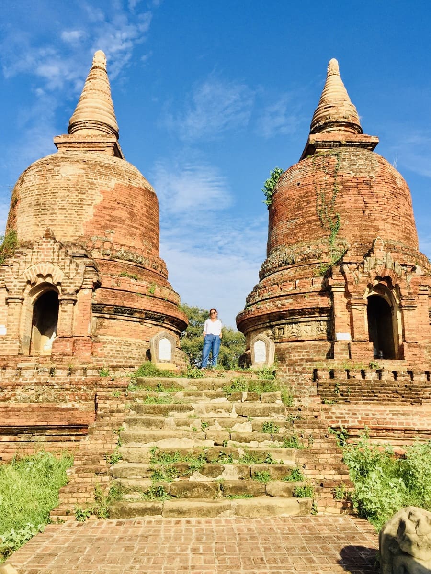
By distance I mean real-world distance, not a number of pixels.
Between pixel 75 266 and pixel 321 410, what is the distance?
6.82m

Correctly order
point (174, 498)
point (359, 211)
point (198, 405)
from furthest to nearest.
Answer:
point (359, 211)
point (198, 405)
point (174, 498)

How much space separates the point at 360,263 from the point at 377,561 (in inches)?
346

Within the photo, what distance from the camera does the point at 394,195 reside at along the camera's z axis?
568 inches

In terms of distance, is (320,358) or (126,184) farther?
(126,184)

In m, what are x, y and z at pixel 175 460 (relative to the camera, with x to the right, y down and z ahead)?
(-0.56, 2.42, 6.75)

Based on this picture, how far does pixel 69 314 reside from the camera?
11.5 meters

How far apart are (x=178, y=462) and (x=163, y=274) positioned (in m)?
8.68

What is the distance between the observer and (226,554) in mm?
4844

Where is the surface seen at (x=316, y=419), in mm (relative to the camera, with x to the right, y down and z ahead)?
(1614, 2128, 7746)

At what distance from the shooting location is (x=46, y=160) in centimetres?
1434

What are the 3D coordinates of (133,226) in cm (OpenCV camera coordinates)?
(-244, -180, 1439)

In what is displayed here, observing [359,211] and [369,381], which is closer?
[369,381]

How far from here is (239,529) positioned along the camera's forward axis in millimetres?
5539

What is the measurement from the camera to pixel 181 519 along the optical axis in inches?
230

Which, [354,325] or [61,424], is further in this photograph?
[354,325]

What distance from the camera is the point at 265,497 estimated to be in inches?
247

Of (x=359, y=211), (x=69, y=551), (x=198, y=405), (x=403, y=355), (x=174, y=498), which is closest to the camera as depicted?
(x=69, y=551)

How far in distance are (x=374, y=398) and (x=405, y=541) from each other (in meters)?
5.35

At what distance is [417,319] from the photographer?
12.1 m

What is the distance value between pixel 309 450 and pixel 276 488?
918 mm

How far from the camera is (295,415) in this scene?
7.91 meters

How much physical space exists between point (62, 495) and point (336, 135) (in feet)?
45.9
